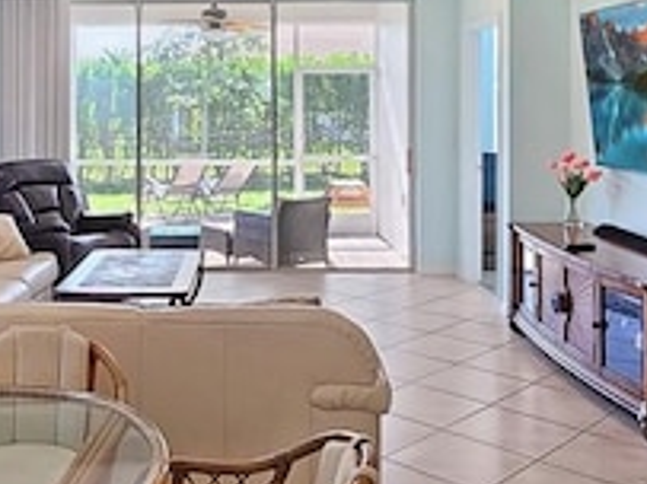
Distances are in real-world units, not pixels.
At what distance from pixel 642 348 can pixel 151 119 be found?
187 inches

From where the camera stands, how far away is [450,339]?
580 cm

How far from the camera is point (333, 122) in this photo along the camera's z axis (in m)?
7.77

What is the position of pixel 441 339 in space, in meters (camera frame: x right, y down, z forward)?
(0.72, 0.60, 5.79)

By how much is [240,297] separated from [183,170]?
1529mm

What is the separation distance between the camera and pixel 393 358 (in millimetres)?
5354

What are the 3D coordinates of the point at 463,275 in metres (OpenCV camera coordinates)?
(1.13, 0.25, 7.58)

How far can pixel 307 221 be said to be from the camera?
7.56m

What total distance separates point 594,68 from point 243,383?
3.38 meters

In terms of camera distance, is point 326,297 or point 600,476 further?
point 326,297

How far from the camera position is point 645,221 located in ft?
17.4

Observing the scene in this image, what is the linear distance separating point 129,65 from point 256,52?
3.74 feet

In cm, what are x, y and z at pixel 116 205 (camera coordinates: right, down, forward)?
(-188, -34, 764)

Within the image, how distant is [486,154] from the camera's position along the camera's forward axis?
7.23 m

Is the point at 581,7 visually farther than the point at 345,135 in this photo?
No

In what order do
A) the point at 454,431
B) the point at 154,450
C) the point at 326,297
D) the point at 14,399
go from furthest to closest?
the point at 326,297
the point at 454,431
the point at 14,399
the point at 154,450

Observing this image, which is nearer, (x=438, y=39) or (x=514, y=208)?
(x=514, y=208)

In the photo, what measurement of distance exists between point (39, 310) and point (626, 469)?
2.48 meters

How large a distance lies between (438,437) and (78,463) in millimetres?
2286

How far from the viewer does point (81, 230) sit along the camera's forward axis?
674 cm

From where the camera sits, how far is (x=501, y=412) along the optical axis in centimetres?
451

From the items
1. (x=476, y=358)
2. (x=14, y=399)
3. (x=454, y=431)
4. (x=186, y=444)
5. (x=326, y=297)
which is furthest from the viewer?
(x=326, y=297)

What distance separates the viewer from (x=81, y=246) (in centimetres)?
632
